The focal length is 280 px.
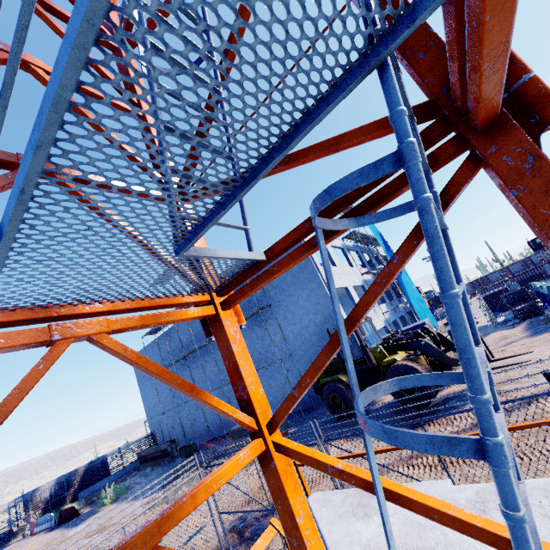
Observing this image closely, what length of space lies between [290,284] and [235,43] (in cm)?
1851

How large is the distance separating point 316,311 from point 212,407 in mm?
17764

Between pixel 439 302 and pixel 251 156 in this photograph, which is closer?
pixel 251 156

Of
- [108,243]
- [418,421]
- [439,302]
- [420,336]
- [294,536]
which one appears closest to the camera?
[108,243]

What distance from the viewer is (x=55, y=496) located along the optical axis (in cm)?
2342

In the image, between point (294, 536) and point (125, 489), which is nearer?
point (294, 536)

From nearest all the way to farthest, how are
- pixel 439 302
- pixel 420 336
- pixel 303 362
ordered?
pixel 420 336 → pixel 303 362 → pixel 439 302

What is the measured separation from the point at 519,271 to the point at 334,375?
214 ft

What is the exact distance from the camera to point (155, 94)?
0.79 metres

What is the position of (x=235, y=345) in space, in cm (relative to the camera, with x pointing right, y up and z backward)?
(-36, -64, -247)

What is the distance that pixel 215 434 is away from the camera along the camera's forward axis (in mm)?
24922

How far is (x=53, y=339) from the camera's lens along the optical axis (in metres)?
1.56

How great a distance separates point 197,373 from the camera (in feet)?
89.1

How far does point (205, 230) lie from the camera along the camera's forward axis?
147 centimetres

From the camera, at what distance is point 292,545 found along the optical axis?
2.08 m

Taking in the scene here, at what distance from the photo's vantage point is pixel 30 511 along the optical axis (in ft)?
72.2

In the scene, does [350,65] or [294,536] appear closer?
[350,65]

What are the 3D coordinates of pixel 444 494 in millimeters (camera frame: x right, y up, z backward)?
(1632, -2111, -2645)

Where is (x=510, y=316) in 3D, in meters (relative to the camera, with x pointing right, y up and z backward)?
(45.89, -8.14, -53.69)

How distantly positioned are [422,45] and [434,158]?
0.63 m

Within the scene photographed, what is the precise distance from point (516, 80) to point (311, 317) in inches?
742

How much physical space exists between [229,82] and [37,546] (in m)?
27.1

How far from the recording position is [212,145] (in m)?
1.03
